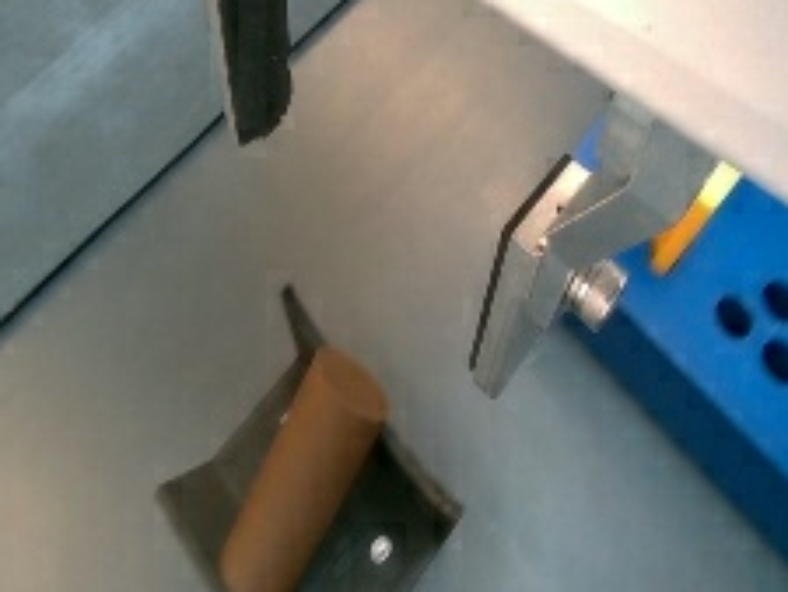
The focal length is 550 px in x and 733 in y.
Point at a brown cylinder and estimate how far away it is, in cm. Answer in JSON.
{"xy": [337, 411], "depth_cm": 23.8}
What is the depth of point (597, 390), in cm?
32.9
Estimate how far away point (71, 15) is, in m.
0.355
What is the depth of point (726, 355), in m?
0.279
